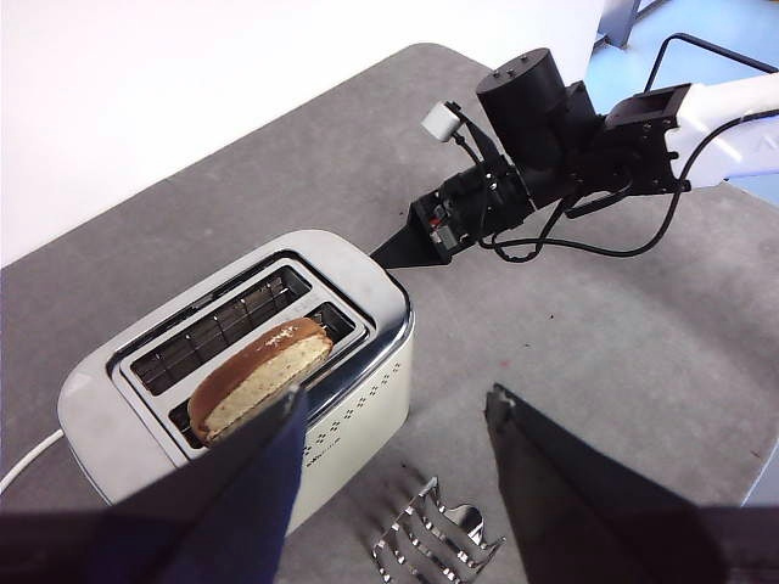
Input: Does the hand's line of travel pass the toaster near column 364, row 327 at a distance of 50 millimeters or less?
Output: No
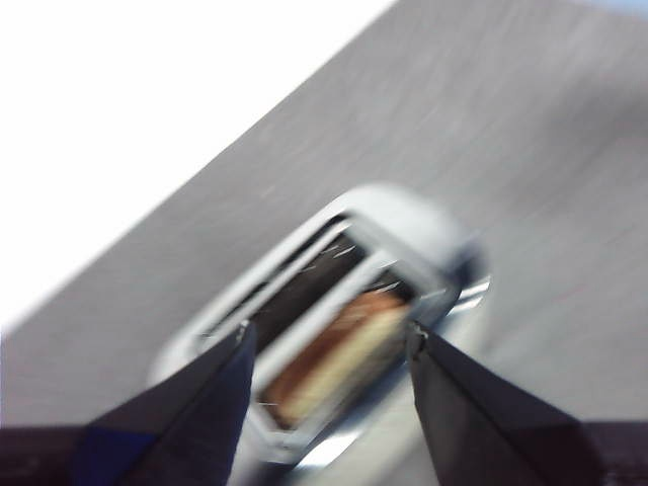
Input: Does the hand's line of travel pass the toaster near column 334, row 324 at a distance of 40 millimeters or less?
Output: No
